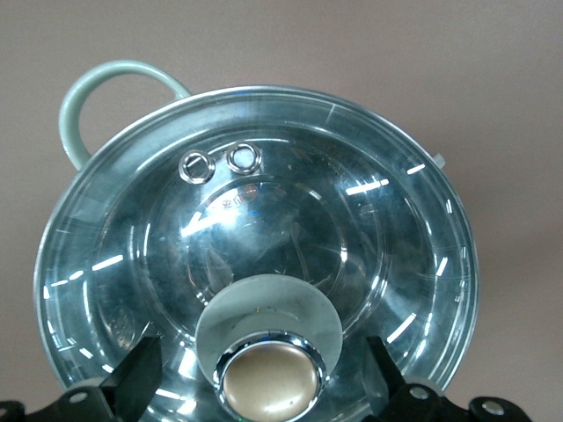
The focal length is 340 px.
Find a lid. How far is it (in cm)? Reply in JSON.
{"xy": [233, 185], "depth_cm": 16.9}
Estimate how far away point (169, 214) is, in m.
0.176
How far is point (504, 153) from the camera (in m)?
0.322
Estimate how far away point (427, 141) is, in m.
0.313
